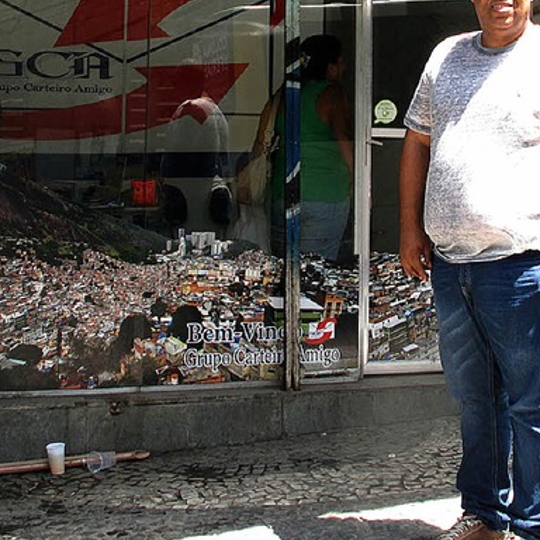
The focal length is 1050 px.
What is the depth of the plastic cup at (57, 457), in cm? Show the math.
Edge pixels: (55, 442), (56, 476)
True size ≈ 15.5 cm
Apparent size = √((56 - 55)² + (476 - 442)²) = 34 px
Depth = focal length · true size / apparent size = 1050 · 15.5 / 34 = 478.7 cm
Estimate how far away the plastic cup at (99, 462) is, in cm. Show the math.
Edge pixels: (85, 462), (117, 462)
True size ≈ 14.4 cm
Apparent size = 117 - 85 = 32 px
Depth = focal length · true size / apparent size = 1050 · 14.4 / 32 = 472.5 cm
